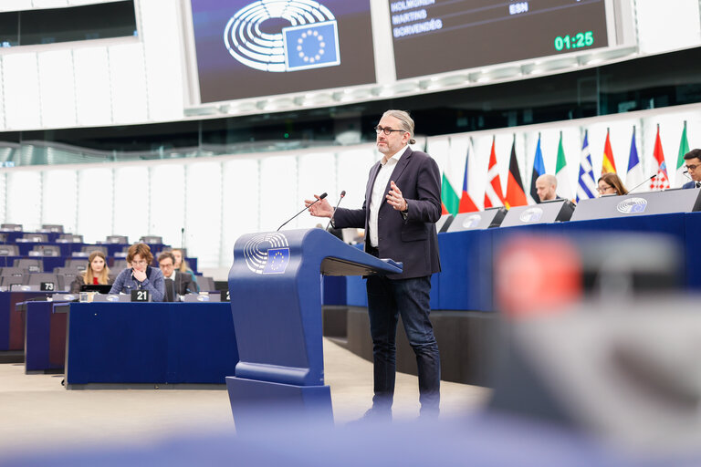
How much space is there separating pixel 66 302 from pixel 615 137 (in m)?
9.41

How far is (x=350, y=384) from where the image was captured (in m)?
5.64

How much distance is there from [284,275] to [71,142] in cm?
1748

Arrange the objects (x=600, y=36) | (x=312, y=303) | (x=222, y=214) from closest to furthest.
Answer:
(x=312, y=303), (x=600, y=36), (x=222, y=214)

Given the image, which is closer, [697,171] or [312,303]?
[312,303]

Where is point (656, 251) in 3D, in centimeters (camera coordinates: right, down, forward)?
(38, 2, 93)

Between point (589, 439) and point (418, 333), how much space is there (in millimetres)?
2208

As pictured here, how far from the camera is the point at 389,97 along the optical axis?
14102mm

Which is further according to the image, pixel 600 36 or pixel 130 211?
pixel 130 211

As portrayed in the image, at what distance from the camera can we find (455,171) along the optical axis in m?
14.3

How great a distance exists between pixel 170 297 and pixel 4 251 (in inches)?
274

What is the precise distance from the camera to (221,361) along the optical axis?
5371mm

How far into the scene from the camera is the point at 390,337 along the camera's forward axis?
313 centimetres

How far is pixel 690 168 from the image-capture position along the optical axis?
5.01 m

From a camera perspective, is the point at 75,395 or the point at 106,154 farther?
the point at 106,154

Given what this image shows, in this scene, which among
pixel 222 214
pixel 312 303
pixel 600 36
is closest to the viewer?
pixel 312 303

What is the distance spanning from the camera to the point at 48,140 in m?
18.5

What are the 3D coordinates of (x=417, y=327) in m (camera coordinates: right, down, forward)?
(0.27, 0.38, 3.01)

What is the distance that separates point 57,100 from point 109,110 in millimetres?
1516

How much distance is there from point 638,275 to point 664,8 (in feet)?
39.2

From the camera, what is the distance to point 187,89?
14648 mm

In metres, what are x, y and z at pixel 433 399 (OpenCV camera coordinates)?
(0.33, 0.66, 2.97)

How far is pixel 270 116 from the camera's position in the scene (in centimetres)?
1612
